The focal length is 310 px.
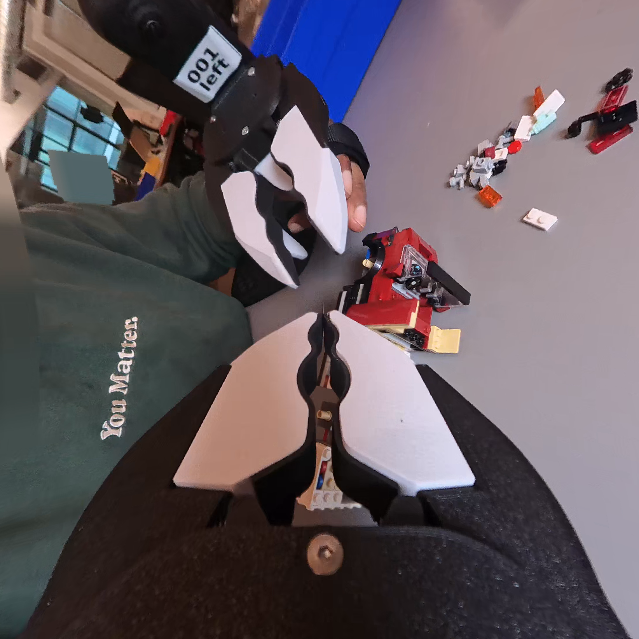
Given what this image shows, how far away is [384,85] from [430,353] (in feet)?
1.100

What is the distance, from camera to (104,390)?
276 millimetres

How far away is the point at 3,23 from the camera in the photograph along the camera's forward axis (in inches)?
161.96

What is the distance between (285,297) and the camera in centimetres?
39.9

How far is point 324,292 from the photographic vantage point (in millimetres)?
337

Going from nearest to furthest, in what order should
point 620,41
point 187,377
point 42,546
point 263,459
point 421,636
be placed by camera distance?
1. point 421,636
2. point 263,459
3. point 620,41
4. point 42,546
5. point 187,377

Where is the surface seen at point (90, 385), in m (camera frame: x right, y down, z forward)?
(-0.198, 0.058, 0.272)

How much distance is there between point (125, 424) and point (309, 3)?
46.4 centimetres

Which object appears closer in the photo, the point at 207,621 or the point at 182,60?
the point at 207,621

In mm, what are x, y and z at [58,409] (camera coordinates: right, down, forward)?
(-210, 73, 252)

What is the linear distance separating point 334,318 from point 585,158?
0.186 metres

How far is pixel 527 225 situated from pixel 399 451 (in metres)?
0.191

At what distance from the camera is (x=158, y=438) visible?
0.072 m

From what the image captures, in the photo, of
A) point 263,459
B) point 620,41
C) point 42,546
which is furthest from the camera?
point 42,546

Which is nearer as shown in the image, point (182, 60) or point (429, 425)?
point (429, 425)

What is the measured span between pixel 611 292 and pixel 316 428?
208 mm

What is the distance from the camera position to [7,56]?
14.402ft

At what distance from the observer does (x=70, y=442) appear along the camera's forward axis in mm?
243

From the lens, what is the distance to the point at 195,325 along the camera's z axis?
0.366m

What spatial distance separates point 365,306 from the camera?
7.59 inches

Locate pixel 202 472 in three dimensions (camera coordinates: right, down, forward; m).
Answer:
(-0.025, 0.032, 0.065)

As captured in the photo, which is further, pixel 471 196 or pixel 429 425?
pixel 471 196

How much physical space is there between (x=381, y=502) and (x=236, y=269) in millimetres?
463
